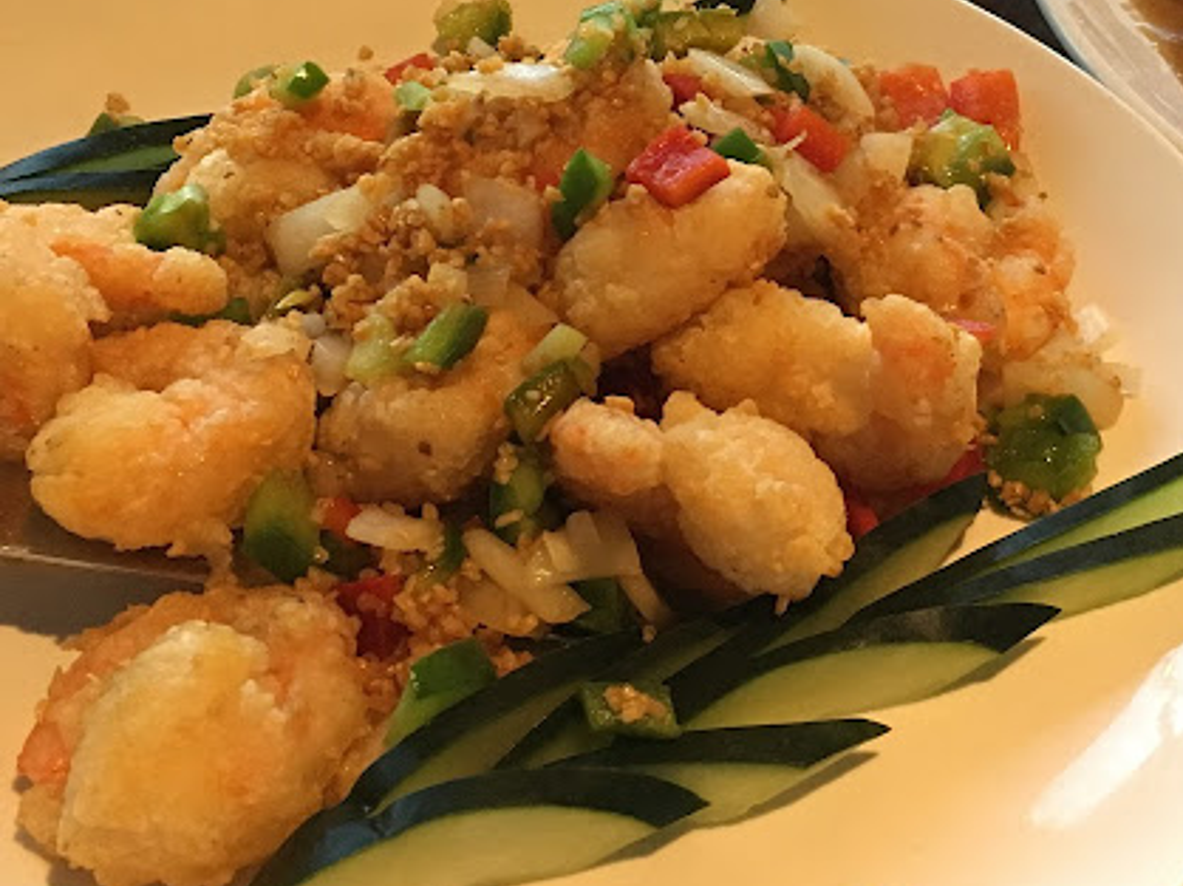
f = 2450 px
I want to know how far the green cucumber slice at pixel (440, 853) is from the camera.
a. 38.6 cm
b. 72.4 cm
a
How far from the surface at (861, 227) is the green cucumber slice at pixel (440, 853)?
a. 8.9 cm
b. 42.1 cm
c. 25.1 cm
d. 14.9 cm
d
Quick one: depth of the battered shrimp piece at pixel (196, 737)?
a. 38.8 cm
b. 129.4 cm
c. 21.3 cm
d. 70.9 cm
a
What's the range from the camera to the surface at (861, 227)?
a. 84.2 cm
b. 48.0 cm
c. 148.0 cm
d. 259.9 cm
b
I'd like to know the distance between the surface at (394, 202) and the battered shrimp piece at pixel (196, 737).
a. 6.2 cm
b. 10.6 cm
b
If I'm looking through this camera, how far away is the surface at (394, 202)?
a. 23.6 cm
b. 12.3 cm
c. 45.0 cm
c
depth of the surface at (791, 471)
a. 27.5 cm
b. 11.5 cm
c. 42.6 cm
d. 17.8 cm
c
